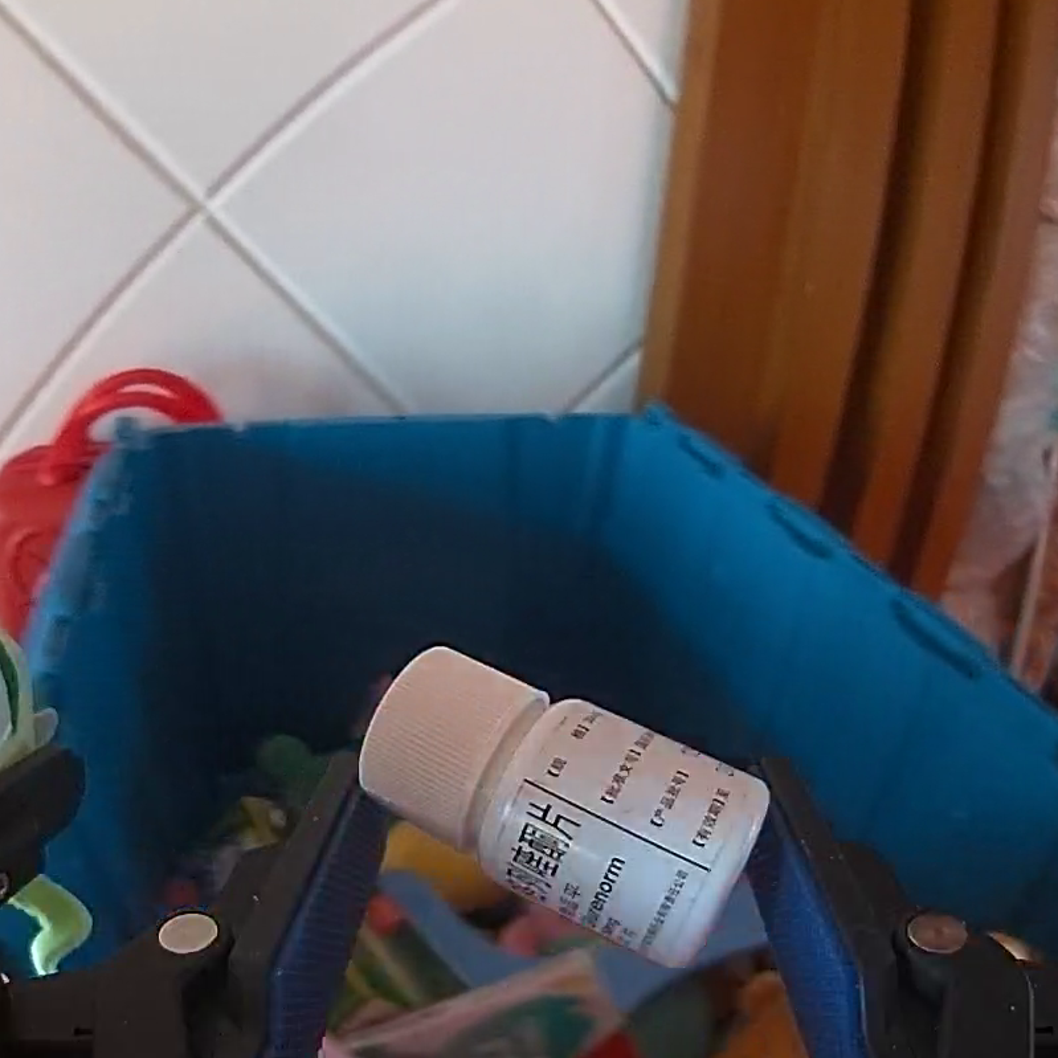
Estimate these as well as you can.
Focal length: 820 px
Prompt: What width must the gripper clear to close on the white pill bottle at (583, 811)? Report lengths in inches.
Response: 1.0 in.

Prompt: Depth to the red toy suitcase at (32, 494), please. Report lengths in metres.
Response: 0.541 m.

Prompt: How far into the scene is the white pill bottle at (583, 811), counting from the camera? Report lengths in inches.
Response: 3.6 in.

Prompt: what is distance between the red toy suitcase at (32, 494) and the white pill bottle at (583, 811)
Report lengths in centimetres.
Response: 61.8 cm.

